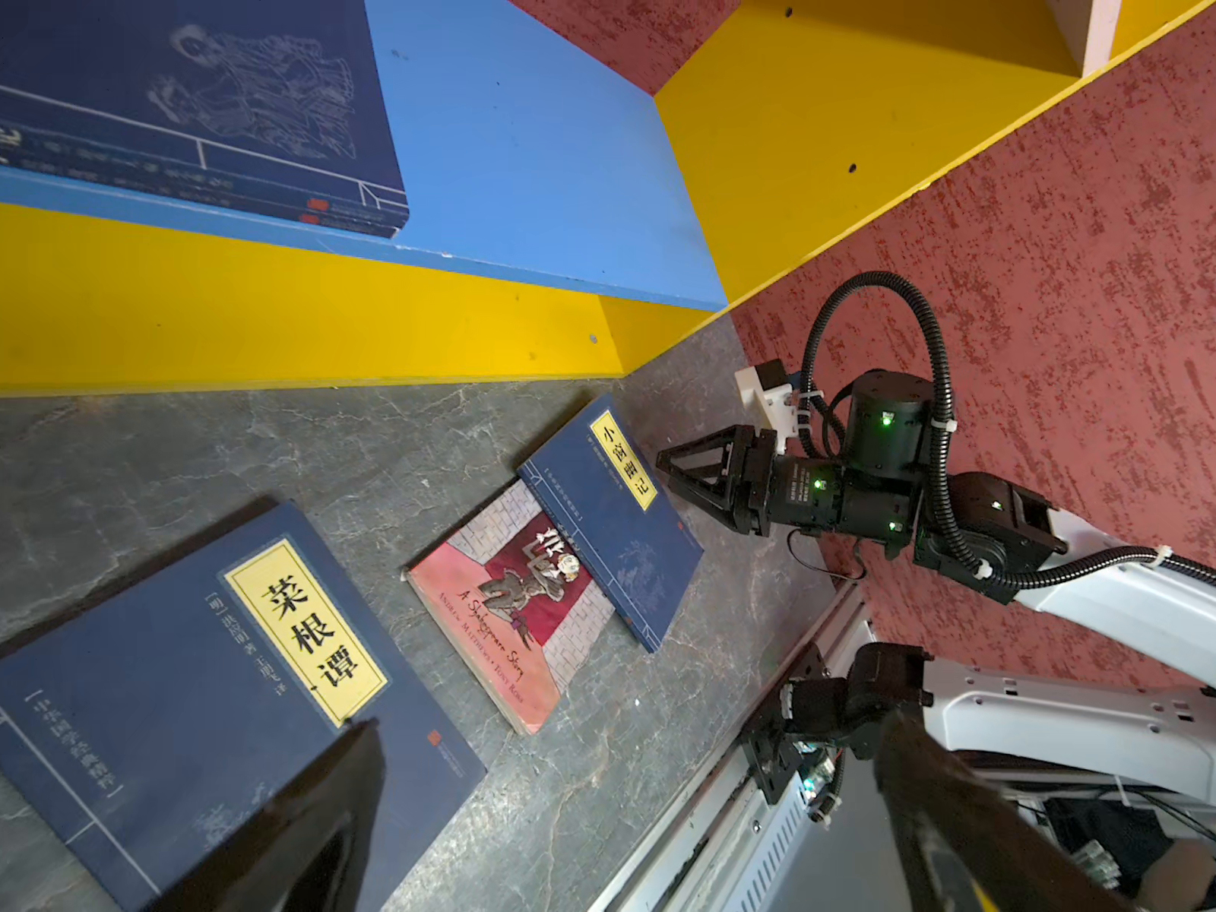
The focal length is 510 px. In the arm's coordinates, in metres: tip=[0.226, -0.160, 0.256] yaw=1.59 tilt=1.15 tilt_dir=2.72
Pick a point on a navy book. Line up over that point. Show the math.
Navy book: at (167, 707)
Where the gripper would land: (276, 760)
Offset right in the image ≈ -0.048 m
Offset up in the image ≈ 0.019 m
Image right, in the arm's axes = (cos(yaw), sin(yaw)) = (cos(1.59), sin(1.59)) = (-0.019, 1.000)
Image up, in the arm's axes = (-sin(yaw), cos(yaw)) = (-1.000, -0.019)
Move = offset right × image right + offset up × image up = -0.048 × (-0.019, 1.000) + 0.019 × (-1.000, -0.019) = (-0.018, -0.048) m
New position = tip + move = (0.226, -0.160) + (-0.018, -0.048) = (0.208, -0.208) m
Length of the move = √((-0.018)² + (-0.048)²) = 0.051 m
Lined up before the move (within 0.02 m)? 0.051 ≥ 0.02, so no
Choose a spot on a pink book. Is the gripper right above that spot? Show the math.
Pink book: at (511, 596)
Where the gripper would land: (276, 760)
Offset right in the image ≈ 0.121 m
Offset up in the image ≈ 0.095 m
Image right, in the arm's axes = (cos(yaw), sin(yaw)) = (cos(1.59), sin(1.59)) = (-0.019, 1.000)
Image up, in the arm's axes = (-sin(yaw), cos(yaw)) = (-1.000, -0.019)
Move = offset right × image right + offset up × image up = 0.121 × (-0.019, 1.000) + 0.095 × (-1.000, -0.019) = (-0.097, 0.119) m
New position = tip + move = (0.226, -0.160) + (-0.097, 0.119) = (0.129, -0.041) m
Length of the move = √((-0.097)² + 0.119²) = 0.154 m
Lined up (within 0.02 m)? 0.154 ≥ 0.02, so no
